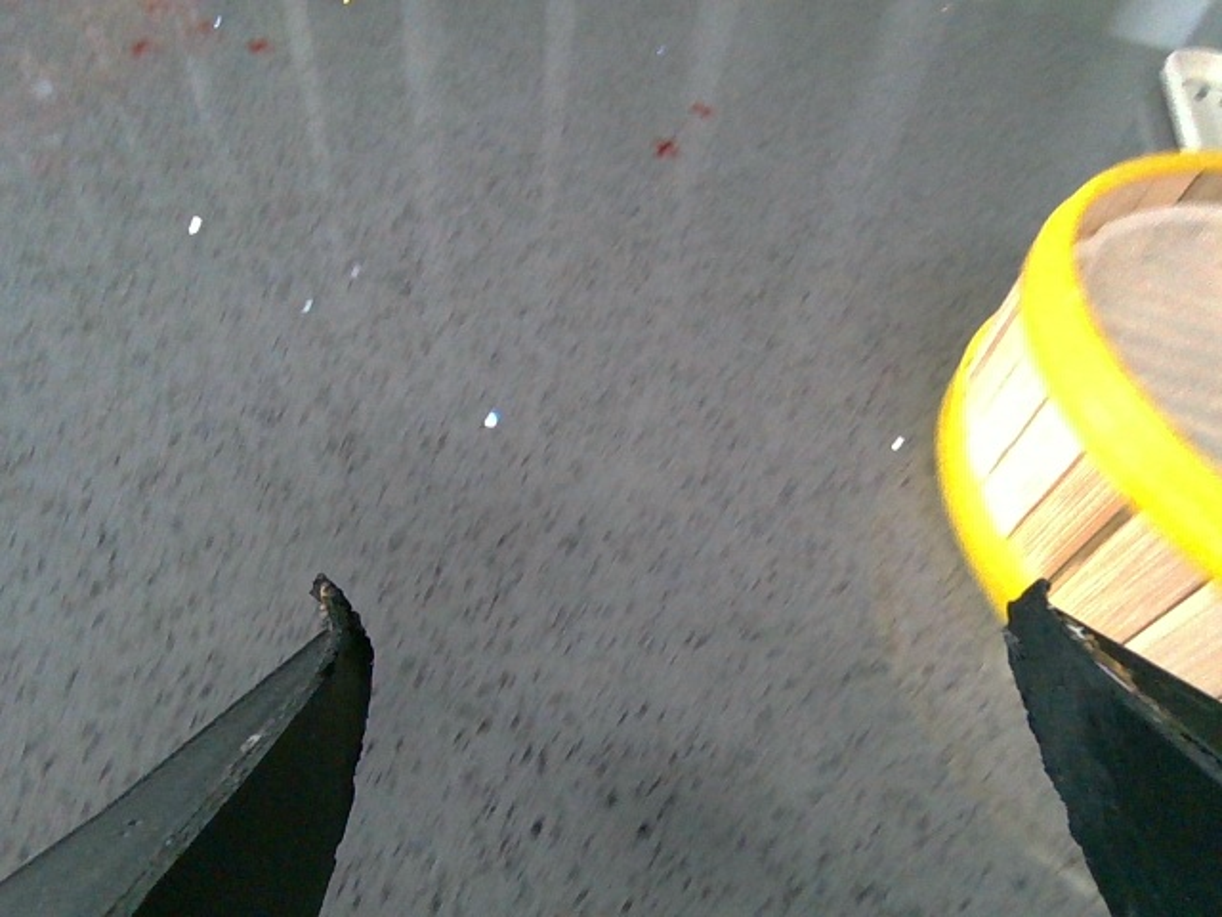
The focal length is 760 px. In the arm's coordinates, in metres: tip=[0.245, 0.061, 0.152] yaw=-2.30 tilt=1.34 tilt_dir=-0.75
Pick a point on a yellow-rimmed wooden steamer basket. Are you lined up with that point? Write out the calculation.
Yellow-rimmed wooden steamer basket: pixel (1079, 428)
Where the gripper would land, going straight down: (601, 856)
Error right in the picture ≈ 0.099 m
Error up in the picture ≈ 0.072 m
Picture right, in the arm's axes = (cos(yaw), sin(yaw)) = (cos(-2.30), sin(-2.30)) = (-0.666, -0.746)
Picture up, in the arm's axes = (-sin(yaw), cos(yaw)) = (0.746, -0.666)
Move = error right · picture right + error up · picture up = 0.099 · (-0.666, -0.746) + 0.072 · (0.746, -0.666) = (-0.012, -0.122) m
Goal = tip + move = (0.245, 0.061) + (-0.012, -0.122) = (0.233, -0.061) m
Distance to move = √((-0.012)² + (-0.122)²) = 0.123 m
Lined up (within 0.02 m)? 0.123 ≥ 0.02, so no
